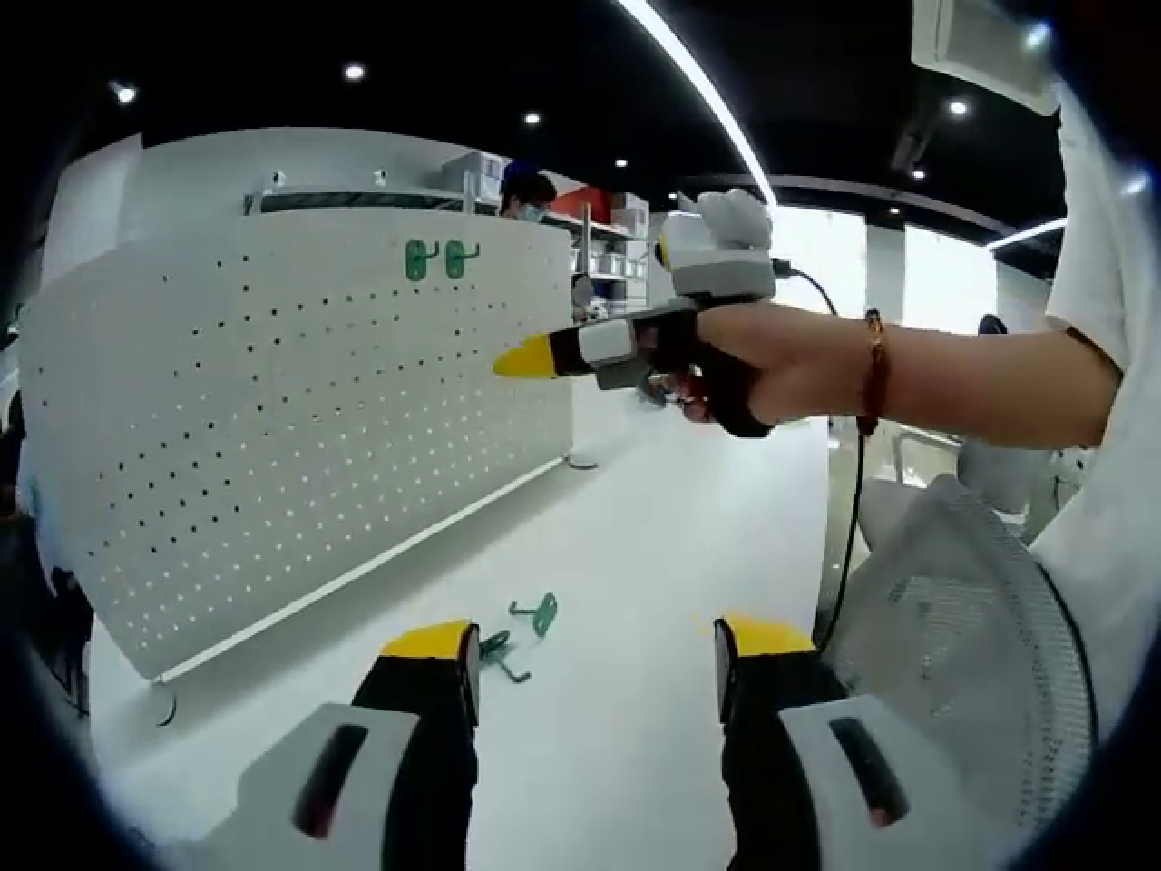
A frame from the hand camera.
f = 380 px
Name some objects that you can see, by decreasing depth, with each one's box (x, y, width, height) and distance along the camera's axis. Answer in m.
green hook: [444, 240, 37, 39]; 0.375 m
green hook: [405, 240, 34, 41]; 0.331 m
green hook: [508, 592, 51, 47]; 0.307 m
green hook: [481, 630, 51, 54]; 0.276 m

